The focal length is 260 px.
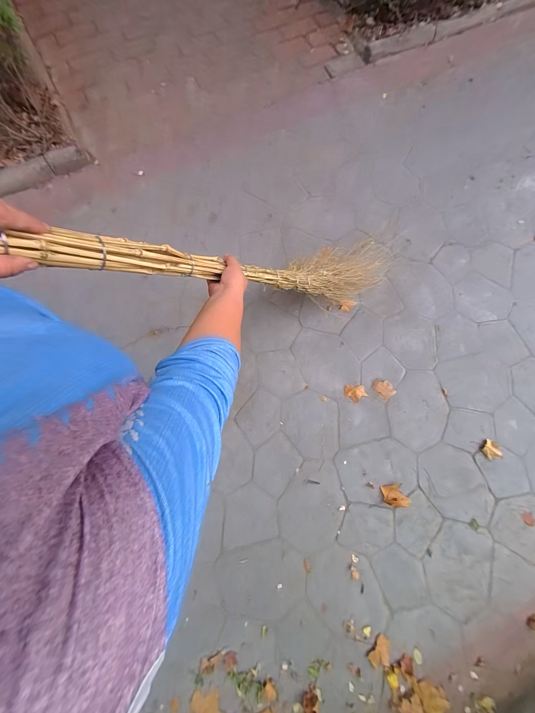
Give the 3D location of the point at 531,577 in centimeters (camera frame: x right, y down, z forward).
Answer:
(121.1, 101.2, 121.0)

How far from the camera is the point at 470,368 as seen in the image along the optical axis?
4.440 ft

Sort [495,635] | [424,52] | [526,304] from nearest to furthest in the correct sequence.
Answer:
[495,635] < [526,304] < [424,52]

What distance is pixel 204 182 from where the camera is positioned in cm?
149.2

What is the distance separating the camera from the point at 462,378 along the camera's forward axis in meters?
1.341

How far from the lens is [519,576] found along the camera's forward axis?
3.958 ft

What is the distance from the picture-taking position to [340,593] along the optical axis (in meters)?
1.163

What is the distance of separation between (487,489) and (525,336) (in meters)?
0.836

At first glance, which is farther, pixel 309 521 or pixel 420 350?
pixel 420 350

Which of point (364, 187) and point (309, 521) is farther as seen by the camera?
point (364, 187)

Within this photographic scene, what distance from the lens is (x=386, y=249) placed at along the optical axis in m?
1.387

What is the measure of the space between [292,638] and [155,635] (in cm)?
141.8

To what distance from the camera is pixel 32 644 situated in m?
0.091

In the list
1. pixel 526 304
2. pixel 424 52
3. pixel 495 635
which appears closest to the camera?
pixel 495 635

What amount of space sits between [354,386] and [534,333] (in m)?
1.058

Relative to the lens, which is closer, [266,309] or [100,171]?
[266,309]

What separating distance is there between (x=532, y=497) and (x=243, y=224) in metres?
2.006

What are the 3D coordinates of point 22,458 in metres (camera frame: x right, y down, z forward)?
(-0.116, 0.048, 0.125)

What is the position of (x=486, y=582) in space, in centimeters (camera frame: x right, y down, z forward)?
(99.1, 102.2, 119.2)

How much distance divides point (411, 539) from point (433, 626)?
0.393 meters

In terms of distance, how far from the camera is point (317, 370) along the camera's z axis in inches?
51.85

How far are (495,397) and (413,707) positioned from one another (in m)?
1.361

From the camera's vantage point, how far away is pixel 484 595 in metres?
1.192
